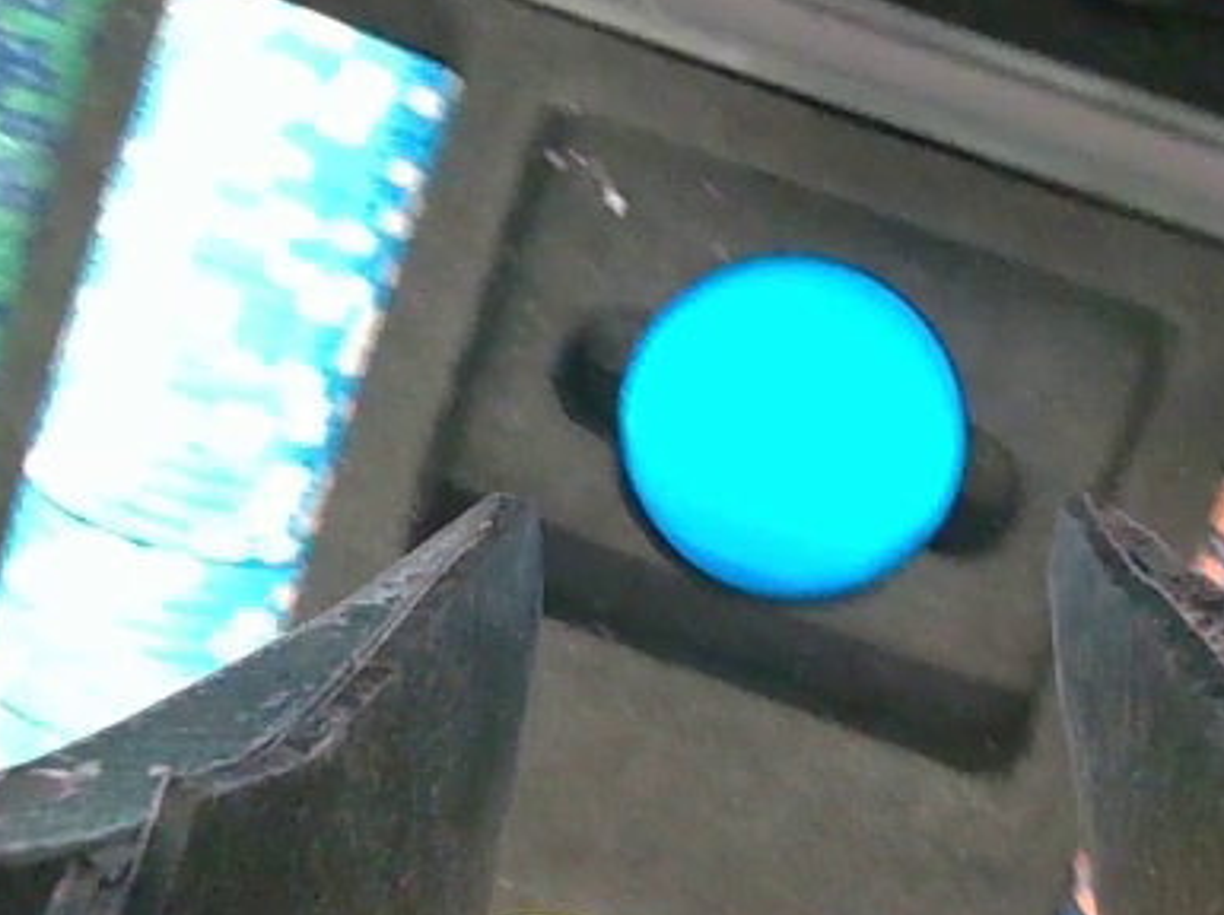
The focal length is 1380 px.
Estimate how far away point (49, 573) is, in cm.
17.7
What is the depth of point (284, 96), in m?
0.17
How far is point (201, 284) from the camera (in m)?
0.17
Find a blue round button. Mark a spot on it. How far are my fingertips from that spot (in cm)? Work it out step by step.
Where the fingertips would meet: at (794, 521), depth ≈ 14.9 cm
Blue round button: at (790, 427), depth ≈ 19.8 cm
Forward = object depth - fingertip depth = 19.8 - 14.9 = 4.9 cm
Right of the fingertips ≈ -0.1 cm
Down from the fingertips ≈ -0.8 cm
Distance = sqrt(forward^2 + right^2 + down^2) = sqrt(4.9^2 + (-0.1)^2 + (-0.8)^2) = 5.0 cm
